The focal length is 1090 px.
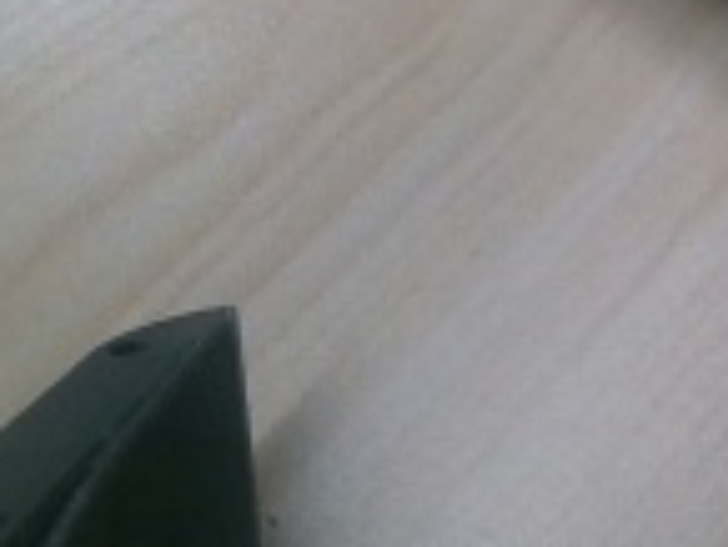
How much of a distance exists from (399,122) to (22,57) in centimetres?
4.8

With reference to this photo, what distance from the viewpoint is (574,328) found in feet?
0.37

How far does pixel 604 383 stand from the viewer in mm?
108

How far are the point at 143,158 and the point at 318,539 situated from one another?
0.168 feet

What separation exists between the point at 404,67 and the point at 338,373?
0.134ft

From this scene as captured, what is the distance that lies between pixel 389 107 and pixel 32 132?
0.136 feet

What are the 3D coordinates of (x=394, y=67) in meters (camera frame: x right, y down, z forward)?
(0.004, -0.025, 0.133)

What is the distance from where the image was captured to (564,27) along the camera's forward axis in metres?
0.13

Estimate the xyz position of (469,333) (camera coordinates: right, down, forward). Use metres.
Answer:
(0.011, 0.006, 0.113)

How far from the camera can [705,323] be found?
0.360ft

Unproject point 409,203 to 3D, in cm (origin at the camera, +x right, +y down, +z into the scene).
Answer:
(0.6, -0.8, 12.3)

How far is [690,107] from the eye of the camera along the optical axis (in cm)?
12.4

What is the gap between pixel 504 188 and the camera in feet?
0.40

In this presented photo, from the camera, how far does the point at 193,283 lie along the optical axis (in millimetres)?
121

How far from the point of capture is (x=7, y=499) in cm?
6.8

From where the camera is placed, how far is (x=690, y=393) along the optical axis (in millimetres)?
106
